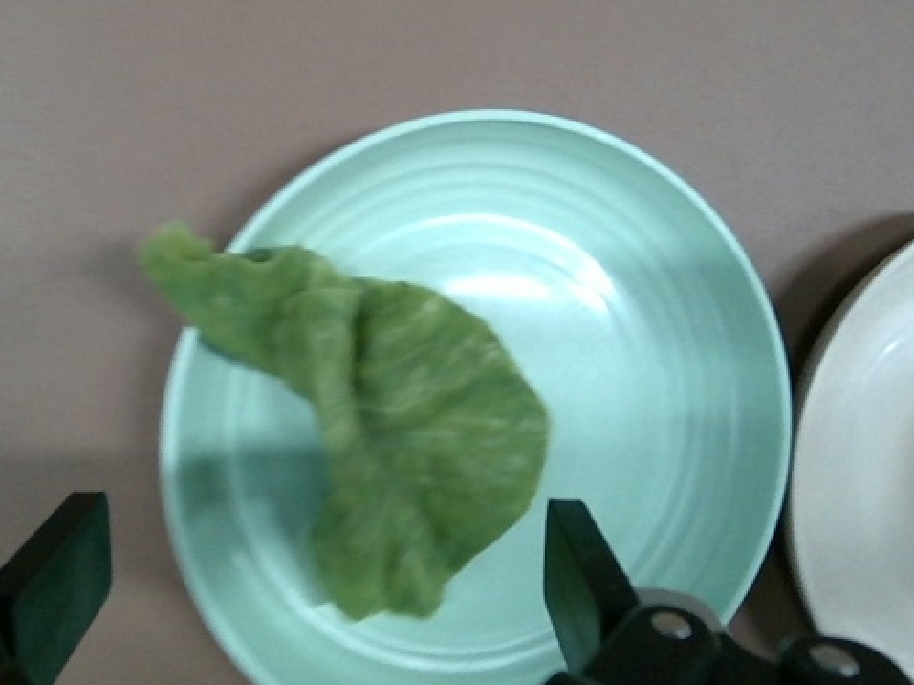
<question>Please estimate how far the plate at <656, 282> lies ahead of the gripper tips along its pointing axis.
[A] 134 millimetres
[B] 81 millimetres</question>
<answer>[B] 81 millimetres</answer>
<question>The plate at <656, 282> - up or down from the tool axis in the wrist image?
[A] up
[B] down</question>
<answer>[A] up</answer>
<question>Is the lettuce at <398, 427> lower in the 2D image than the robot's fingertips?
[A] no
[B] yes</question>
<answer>[A] no</answer>
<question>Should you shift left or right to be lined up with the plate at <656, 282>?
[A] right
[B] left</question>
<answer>[A] right</answer>
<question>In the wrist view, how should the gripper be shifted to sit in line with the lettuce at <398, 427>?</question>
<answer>17 millimetres right / 4 millimetres up.</answer>
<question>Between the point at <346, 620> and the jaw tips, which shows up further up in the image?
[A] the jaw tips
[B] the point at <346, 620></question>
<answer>[A] the jaw tips</answer>
